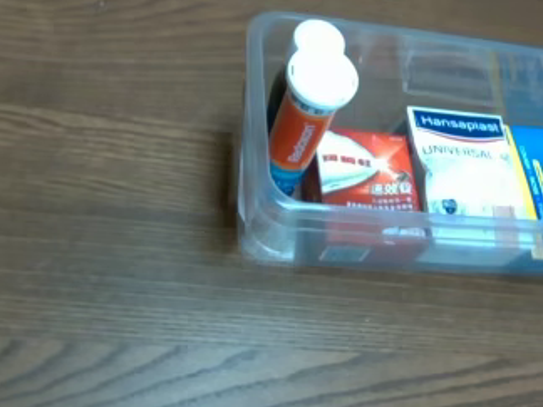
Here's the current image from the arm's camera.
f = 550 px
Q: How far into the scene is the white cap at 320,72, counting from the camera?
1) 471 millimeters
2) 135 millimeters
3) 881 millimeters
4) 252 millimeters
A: 4
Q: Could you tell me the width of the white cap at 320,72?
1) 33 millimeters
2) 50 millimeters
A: 1
